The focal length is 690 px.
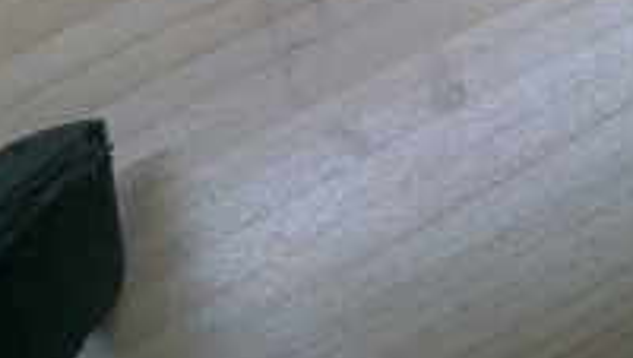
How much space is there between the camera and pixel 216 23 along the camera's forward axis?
4.23 inches

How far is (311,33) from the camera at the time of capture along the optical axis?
10.6cm

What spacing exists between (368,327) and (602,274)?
3.3 centimetres

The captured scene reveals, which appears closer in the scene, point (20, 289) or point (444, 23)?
point (20, 289)

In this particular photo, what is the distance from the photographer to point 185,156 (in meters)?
0.104

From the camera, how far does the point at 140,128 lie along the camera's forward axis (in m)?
0.105

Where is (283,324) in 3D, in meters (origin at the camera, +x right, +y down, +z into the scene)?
(-0.004, 0.020, 0.098)

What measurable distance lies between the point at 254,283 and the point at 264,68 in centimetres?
3.2

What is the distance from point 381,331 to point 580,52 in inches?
2.02

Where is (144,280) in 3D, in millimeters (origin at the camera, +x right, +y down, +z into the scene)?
(-24, 14, 101)

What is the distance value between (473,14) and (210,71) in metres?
0.042

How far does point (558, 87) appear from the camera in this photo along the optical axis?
0.329 ft

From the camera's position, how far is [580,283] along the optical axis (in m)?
0.095

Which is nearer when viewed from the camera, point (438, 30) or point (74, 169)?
point (74, 169)

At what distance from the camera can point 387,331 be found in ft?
0.315

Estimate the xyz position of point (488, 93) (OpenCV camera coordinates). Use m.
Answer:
(0.026, -0.013, 0.101)

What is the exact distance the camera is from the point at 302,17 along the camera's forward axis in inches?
4.19

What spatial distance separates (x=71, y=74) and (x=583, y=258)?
8.1 centimetres

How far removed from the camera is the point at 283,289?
0.324ft
